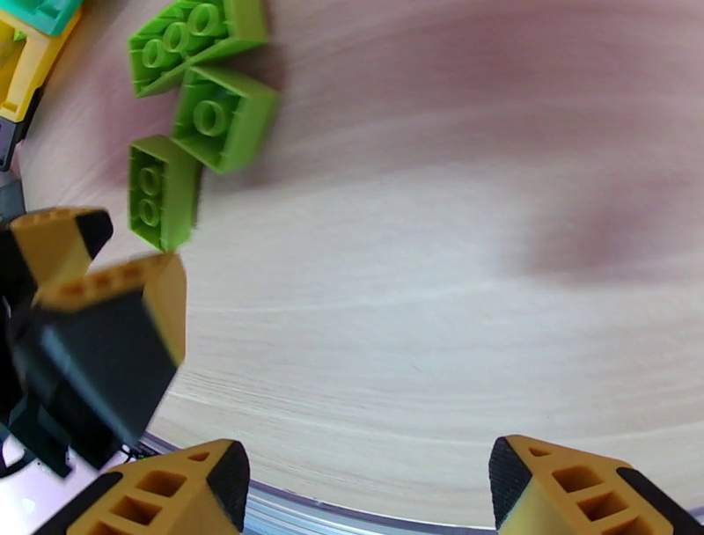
### To drag the green lego located at column 225, row 108 away from the centre of the photo, which way should it be pulled, left or right?
Left.

### Using clock directions with 12 straight ahead, is the green lego located at column 225, row 108 nearer 3 o'clock or 9 o'clock for someone behind the camera facing the same way?
9 o'clock.

